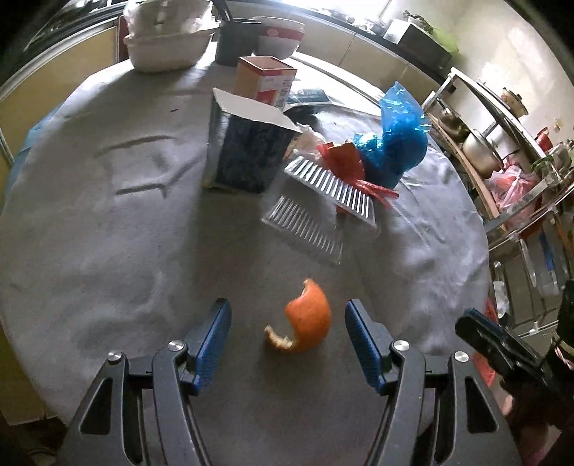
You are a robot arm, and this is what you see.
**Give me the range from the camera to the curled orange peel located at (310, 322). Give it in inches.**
approx. 4.5 inches

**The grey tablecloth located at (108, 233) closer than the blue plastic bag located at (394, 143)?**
yes

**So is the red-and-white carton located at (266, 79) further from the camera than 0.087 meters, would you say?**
yes

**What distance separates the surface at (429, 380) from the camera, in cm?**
approx. 6.1 centimeters

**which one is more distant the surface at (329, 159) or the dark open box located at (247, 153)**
the surface at (329, 159)

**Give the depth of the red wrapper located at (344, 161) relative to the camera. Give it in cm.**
approx. 18.0 centimeters

